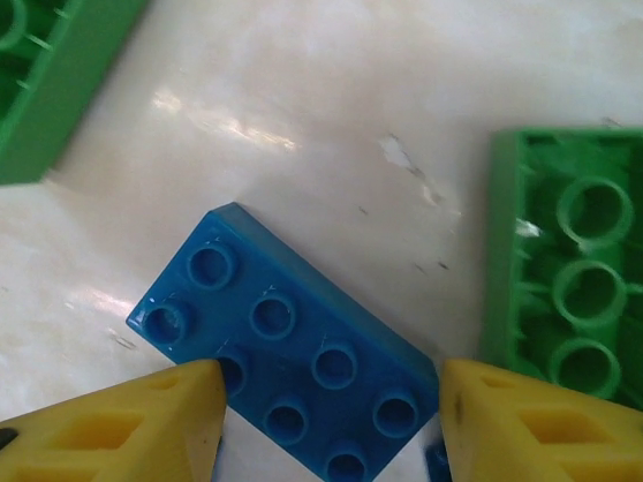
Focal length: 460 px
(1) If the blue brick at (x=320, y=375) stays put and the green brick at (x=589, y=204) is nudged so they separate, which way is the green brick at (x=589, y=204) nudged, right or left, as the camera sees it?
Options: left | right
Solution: right
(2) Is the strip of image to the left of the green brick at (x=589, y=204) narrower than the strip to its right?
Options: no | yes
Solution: no
